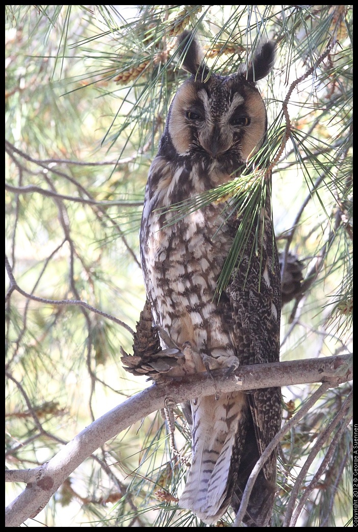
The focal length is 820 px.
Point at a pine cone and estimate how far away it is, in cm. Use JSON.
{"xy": [149, 350], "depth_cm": 54.1}
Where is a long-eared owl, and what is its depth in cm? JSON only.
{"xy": [196, 270], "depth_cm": 61.6}
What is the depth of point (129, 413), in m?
0.532
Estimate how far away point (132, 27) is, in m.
0.620
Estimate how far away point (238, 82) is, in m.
0.636
